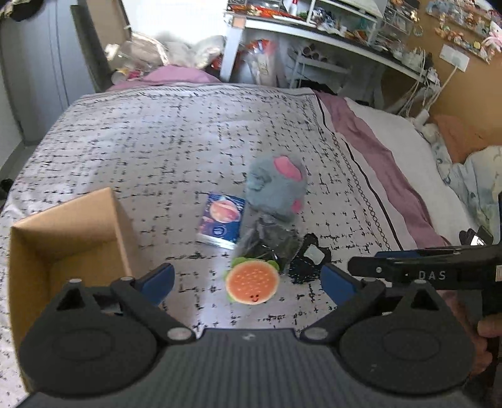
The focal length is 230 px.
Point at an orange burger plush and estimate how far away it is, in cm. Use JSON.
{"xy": [251, 286], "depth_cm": 23.9}
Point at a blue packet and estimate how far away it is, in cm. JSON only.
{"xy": [222, 217], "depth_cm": 30.2}
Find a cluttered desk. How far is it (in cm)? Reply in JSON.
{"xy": [329, 28], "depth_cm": 63.9}
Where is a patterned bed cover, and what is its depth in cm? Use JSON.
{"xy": [156, 141], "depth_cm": 43.3}
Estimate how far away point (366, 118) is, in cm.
64.8
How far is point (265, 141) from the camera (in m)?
0.45
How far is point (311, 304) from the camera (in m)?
0.26
